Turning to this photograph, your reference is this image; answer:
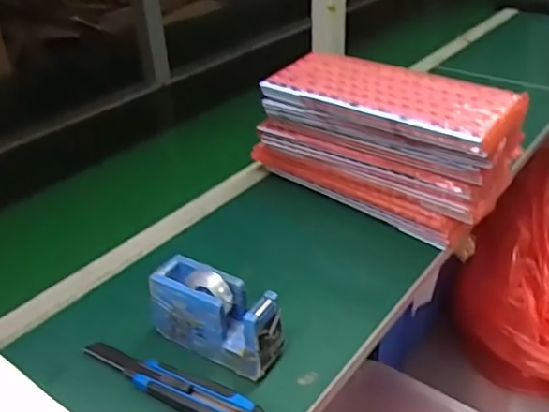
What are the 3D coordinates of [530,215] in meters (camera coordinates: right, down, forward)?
(0.657, 0.025, 1.487)

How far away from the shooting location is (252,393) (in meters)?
0.542

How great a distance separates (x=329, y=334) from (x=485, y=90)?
14.07 inches

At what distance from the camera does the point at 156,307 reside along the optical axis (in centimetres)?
58.6

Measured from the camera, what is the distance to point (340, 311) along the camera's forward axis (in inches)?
25.91

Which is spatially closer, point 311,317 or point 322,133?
point 311,317

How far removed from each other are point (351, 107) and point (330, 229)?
0.169 m

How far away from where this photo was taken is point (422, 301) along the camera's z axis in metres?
1.433

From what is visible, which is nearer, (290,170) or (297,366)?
(297,366)

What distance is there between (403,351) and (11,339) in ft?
3.450

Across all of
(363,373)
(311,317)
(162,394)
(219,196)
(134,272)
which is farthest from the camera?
(363,373)

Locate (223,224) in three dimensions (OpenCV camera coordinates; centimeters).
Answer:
(-7.1, 2.5, 80.2)

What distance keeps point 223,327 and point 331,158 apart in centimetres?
32.3

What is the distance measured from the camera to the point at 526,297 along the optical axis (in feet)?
4.174

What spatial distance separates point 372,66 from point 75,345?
526 millimetres

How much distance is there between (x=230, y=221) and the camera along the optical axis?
2.642 feet

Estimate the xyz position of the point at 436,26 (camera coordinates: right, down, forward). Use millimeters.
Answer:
(700, -777, 2513)

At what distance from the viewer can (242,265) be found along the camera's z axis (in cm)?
69.6

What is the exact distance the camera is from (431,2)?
2446 millimetres

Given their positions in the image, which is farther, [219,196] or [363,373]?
[363,373]

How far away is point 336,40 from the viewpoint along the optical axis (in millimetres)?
966

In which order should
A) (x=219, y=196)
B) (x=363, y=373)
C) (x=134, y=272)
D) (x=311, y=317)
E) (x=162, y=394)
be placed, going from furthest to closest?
1. (x=363, y=373)
2. (x=219, y=196)
3. (x=134, y=272)
4. (x=311, y=317)
5. (x=162, y=394)

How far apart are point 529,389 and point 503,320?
0.178 m
